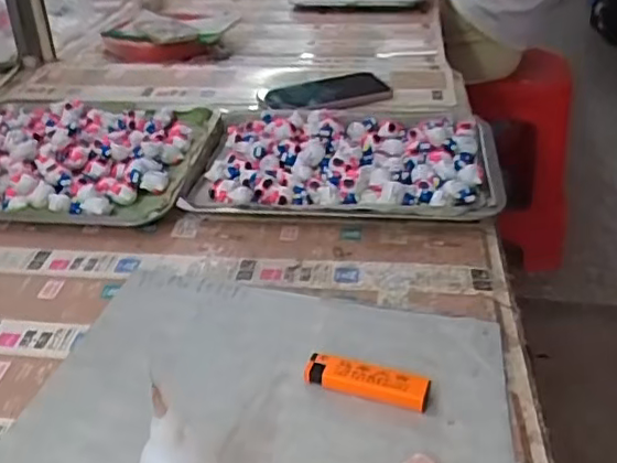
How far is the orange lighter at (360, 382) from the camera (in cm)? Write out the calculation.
Edge pixels: (306, 365), (428, 395)
Real size ≈ 8.4 cm
Size in pixels = √((428 − 306)² + (395 − 365)²) = 126 px
Focal length ≈ 660 px
Depth = focal length × real size / size in pixels = 660 × 8.4 / 126 = 44.0 cm
